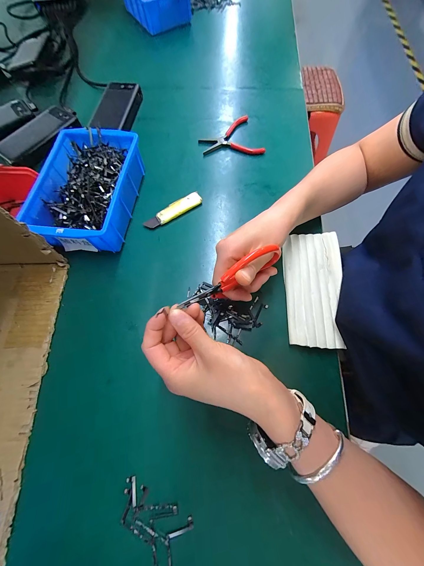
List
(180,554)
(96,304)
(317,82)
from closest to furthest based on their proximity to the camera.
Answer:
1. (180,554)
2. (96,304)
3. (317,82)

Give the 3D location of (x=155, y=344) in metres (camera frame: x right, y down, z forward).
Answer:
(-0.053, 0.058, 0.208)

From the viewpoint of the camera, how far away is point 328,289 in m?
0.31

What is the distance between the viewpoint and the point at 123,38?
24.02 inches

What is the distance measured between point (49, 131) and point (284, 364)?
23.95 inches

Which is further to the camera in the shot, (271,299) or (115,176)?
(115,176)

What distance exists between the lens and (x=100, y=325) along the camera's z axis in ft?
1.04

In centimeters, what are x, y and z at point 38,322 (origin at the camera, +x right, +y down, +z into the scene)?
(-24.8, 5.6, 31.5)

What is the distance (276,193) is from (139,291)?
28.6cm

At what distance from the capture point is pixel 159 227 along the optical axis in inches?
14.58

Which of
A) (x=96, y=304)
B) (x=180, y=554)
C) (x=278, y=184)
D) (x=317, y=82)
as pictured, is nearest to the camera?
(x=180, y=554)

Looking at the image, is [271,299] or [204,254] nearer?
[271,299]

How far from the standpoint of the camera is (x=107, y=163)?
35.3cm

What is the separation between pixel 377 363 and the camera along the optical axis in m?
0.24

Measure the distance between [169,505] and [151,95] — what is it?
2.440 feet

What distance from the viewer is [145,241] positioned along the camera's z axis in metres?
0.36

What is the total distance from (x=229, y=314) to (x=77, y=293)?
0.23m

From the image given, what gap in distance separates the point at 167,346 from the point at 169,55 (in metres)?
0.84

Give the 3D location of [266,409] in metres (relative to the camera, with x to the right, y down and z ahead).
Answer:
(0.046, 0.108, 0.187)

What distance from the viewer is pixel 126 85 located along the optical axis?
48.5 centimetres

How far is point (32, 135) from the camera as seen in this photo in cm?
44.2

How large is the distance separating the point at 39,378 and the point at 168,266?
0.23 meters

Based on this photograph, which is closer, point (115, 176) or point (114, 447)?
point (114, 447)
